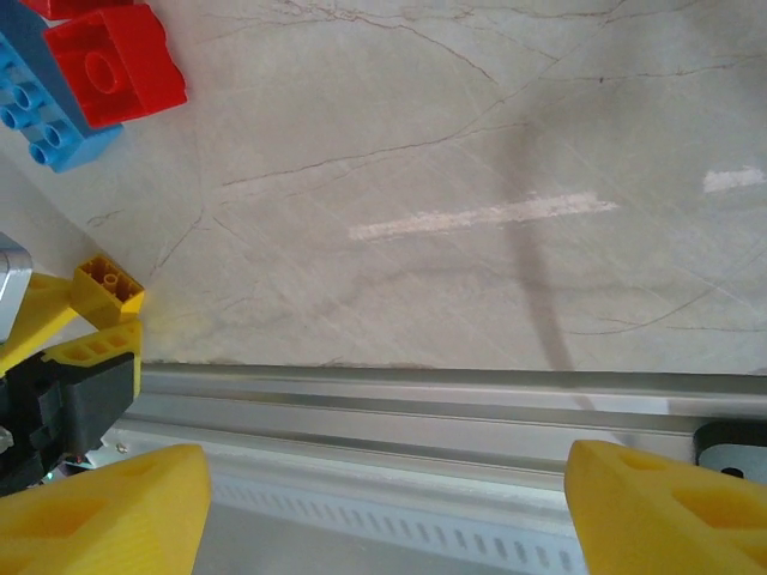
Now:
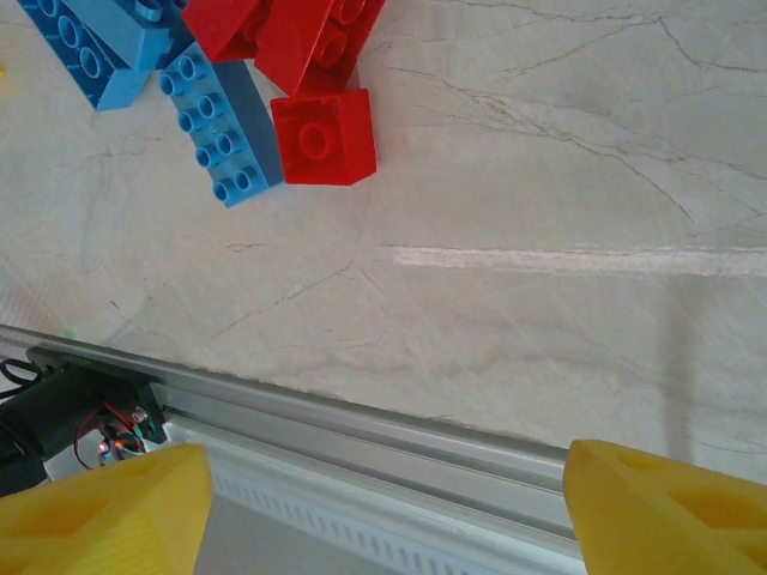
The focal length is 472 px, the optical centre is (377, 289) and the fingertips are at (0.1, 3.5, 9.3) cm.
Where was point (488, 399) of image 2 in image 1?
[367, 331]
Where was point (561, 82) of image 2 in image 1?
out of view
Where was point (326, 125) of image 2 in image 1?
[106, 50]
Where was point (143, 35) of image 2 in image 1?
out of view
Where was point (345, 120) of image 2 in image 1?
[119, 39]
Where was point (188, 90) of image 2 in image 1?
out of view
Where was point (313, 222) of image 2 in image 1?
[154, 174]
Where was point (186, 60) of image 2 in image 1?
out of view
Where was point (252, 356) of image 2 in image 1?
[149, 337]
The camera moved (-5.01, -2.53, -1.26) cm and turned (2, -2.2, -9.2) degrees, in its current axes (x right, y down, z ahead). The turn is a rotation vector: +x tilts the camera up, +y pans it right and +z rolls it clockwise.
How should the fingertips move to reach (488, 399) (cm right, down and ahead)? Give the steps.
Same point in image 1: (367, 331)
Lens distortion: small
Corrected for the turn = (367, 331) rotated by (-2, 2.2, 9.2) degrees = (377, 347)
Parallax in x = 377 − 488 = -111 px
Pixels from centre = 377 − 377 = 0 px
Depth = (focal length × move right − pixels from centre × move ahead) / parallax = (472 × (-5.01) − 0 × (-1.26)) / (-111) = (-2364.72 − 0) / (-111) = -2364.72 / (-111) = 21.3 cm
Right of the camera = (x − centre x) × depth / focal length = (488 − 377) × 21.3 / 472 = 5.0 cm
Down from the camera = (y − centre y) × depth / focal length = (399 − 289) × 21.3 / 472 = 5.0 cm
Offset = (right, down, depth) − fingertips = (5.0, 5.0, 21.3) − (0.1, 3.5, 9.3) = (4.9, 1.5, 12.0) cm
Is that point where the fingertips would close? no
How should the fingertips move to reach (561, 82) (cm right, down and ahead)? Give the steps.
Same point in image 1: out of view, so can't triangulate
Depth by eye ≈ 14.5 cm
Right of the camera = (x − centre x) × depth / focal length = (561 − 377) × 14.5 / 472 = 5.7 cm
Down from the camera = (y − centre y) × depth / focal length = (82 − 289) × 14.5 / 472 = -6.4 cm
Offset = (right, down, depth) − fingertips = (5.7, -6.4, 14.5) − (0.1, 3.5, 9.3) = (5.6, -9.9, 5.2) cm
Is that point where the fingertips would close? no
